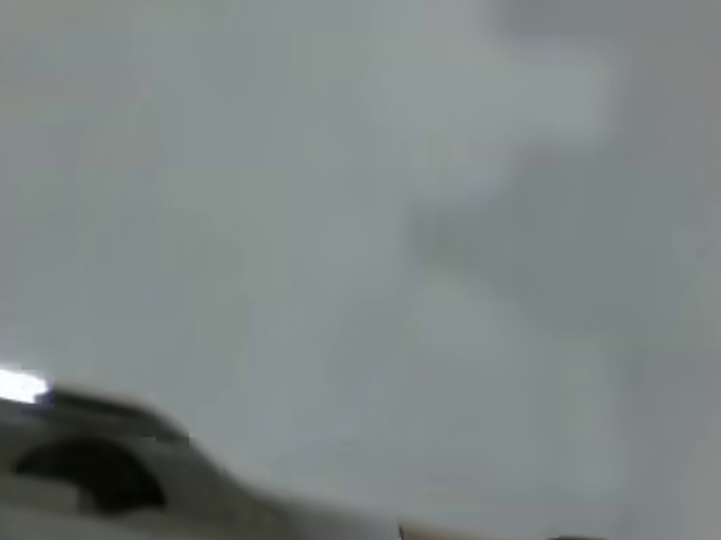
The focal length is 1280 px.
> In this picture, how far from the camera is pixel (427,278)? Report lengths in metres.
about 0.476 metres
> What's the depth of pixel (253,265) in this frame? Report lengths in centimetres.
about 47.9 centimetres
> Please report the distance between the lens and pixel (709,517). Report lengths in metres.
about 0.486 metres
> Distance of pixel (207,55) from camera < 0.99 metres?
yes
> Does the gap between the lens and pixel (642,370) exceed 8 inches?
yes
